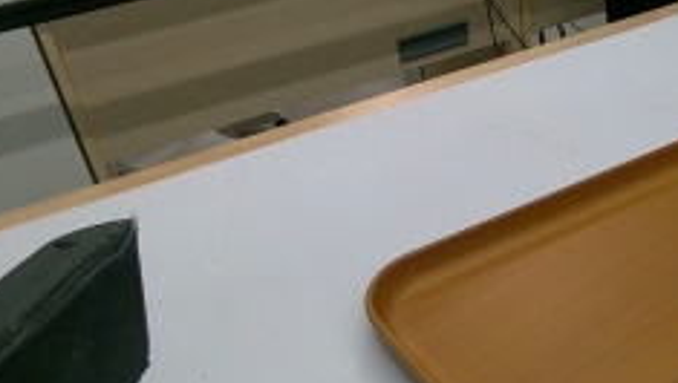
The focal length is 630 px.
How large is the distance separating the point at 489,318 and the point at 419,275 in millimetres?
38

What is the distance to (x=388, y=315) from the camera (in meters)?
0.24

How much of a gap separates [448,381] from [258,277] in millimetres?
119

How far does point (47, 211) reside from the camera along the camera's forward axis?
47.1 cm

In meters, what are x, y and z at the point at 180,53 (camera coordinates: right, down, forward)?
(-0.347, -0.304, 1.391)

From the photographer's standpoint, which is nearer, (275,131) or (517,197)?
(517,197)

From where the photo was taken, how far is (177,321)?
277 mm

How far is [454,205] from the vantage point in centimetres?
32.2

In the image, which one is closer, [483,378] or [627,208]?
[483,378]

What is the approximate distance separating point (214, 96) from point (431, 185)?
117.2cm

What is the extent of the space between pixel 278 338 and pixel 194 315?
0.159 feet

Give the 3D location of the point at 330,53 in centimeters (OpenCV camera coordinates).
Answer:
(-1.9, -33.4, 151.9)

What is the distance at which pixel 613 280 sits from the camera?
0.24 m

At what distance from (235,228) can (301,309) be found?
9.7 centimetres

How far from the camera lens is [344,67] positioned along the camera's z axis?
1.54 m

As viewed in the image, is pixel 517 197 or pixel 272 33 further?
pixel 272 33

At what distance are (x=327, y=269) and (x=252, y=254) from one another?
4.6 cm

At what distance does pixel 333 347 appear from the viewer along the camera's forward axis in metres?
0.24

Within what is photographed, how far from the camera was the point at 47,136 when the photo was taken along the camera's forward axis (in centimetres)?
131.3

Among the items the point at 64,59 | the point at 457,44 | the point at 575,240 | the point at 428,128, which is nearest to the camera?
the point at 575,240

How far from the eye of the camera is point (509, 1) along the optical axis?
1.63 m

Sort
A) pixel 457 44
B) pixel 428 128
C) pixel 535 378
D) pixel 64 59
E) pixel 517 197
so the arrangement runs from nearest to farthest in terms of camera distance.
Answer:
pixel 535 378 < pixel 517 197 < pixel 428 128 < pixel 64 59 < pixel 457 44

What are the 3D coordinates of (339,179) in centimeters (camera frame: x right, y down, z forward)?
(0.1, -0.7, 38.1)
